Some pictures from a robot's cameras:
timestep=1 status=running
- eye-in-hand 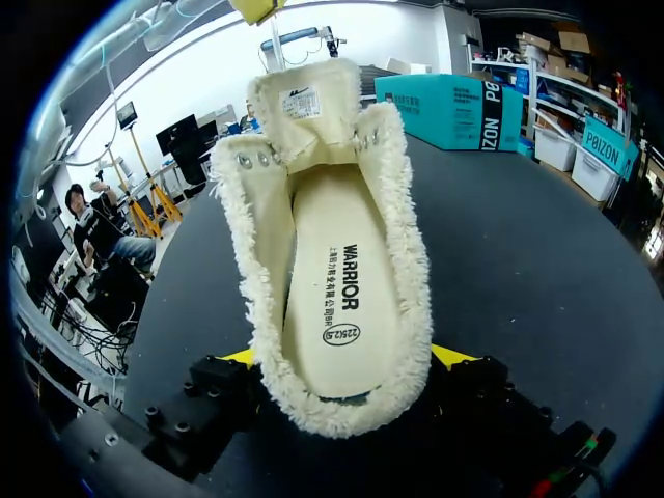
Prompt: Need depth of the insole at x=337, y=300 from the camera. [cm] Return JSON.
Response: {"estimate_cm": 9.8}

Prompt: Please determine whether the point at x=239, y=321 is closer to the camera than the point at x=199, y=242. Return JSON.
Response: {"estimate": true}

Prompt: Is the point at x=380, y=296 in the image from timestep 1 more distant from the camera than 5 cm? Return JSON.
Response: {"estimate": true}

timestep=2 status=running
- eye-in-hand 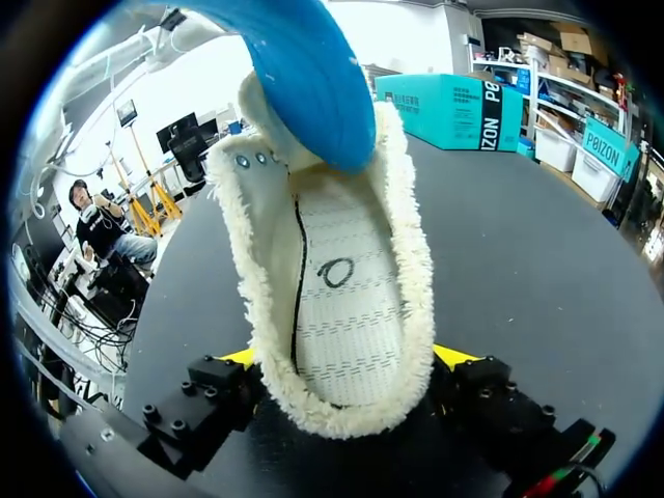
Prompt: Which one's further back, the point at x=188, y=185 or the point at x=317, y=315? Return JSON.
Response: {"estimate": "point at x=188, y=185"}

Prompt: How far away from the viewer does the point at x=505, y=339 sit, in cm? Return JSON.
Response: {"estimate_cm": 10.1}

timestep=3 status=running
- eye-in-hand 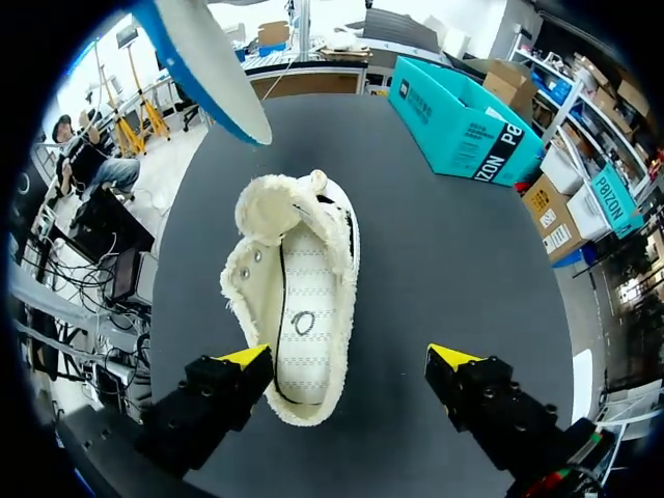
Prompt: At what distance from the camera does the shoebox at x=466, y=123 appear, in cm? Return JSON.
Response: {"estimate_cm": 24.1}

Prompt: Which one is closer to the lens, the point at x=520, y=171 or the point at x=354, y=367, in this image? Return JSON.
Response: {"estimate": "point at x=354, y=367"}

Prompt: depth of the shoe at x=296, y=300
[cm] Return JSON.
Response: {"estimate_cm": 21.3}

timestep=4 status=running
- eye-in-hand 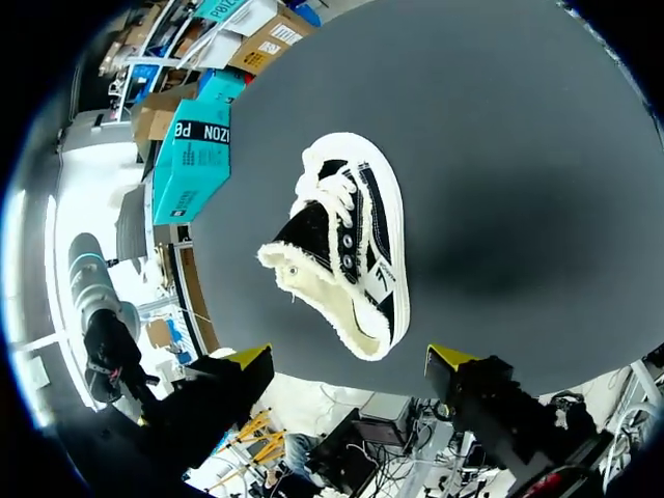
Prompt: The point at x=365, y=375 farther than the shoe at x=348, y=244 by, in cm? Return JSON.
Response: {"estimate_cm": 11.6}

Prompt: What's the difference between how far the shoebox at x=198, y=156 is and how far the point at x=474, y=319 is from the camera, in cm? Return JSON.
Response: {"estimate_cm": 14.2}

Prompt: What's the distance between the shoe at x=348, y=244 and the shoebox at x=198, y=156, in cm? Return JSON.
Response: {"estimate_cm": 41.7}

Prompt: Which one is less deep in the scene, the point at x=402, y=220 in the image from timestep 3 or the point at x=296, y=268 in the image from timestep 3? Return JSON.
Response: {"estimate": "point at x=296, y=268 in the image from timestep 3"}

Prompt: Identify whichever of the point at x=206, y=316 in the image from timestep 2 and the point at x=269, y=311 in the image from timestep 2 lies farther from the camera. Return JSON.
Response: {"estimate": "point at x=206, y=316 in the image from timestep 2"}

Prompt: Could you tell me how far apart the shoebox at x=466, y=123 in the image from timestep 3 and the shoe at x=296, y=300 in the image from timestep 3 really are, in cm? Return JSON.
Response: {"estimate_cm": 34.0}

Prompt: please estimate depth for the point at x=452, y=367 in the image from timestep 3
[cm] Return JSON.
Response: {"estimate_cm": 7.1}

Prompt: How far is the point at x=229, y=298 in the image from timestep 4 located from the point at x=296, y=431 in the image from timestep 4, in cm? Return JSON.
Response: {"estimate_cm": 250.1}

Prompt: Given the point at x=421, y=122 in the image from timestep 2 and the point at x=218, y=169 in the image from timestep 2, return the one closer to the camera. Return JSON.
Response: {"estimate": "point at x=218, y=169 in the image from timestep 2"}

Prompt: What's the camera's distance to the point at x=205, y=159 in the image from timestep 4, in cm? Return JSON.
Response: {"estimate_cm": 36.3}

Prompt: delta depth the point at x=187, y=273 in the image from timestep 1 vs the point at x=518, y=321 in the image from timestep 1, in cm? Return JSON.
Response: {"estimate_cm": 7.6}

